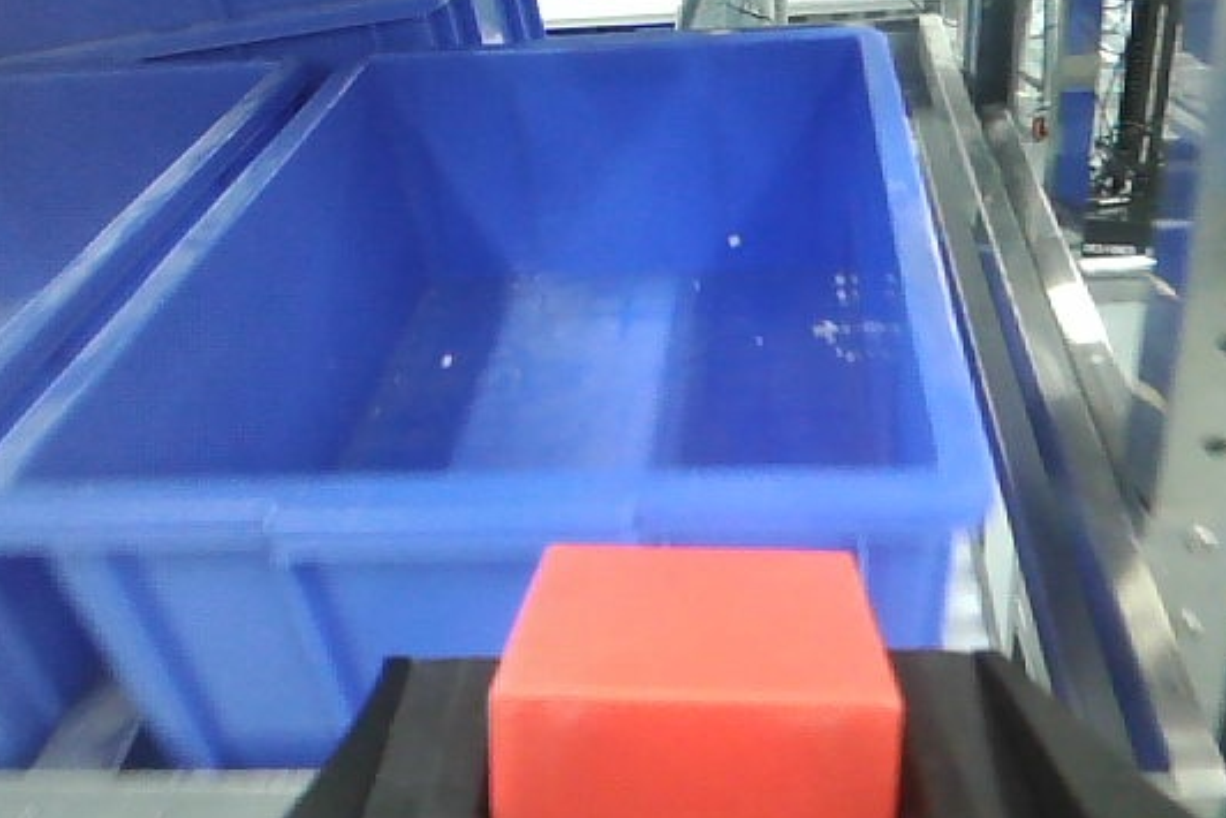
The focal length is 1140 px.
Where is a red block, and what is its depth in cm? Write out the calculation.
Pixel: (694, 775)
Edge pixels: (489, 779), (899, 779)
Size in pixels = 899 - 489 = 410 px
Real size: about 3.3 cm
Distance = focal length * real size / size in pixels = 1140 * 3.3 / 410 = 9.2 cm
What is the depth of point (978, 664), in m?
0.105
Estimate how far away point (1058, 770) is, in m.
0.088
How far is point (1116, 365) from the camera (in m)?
0.700
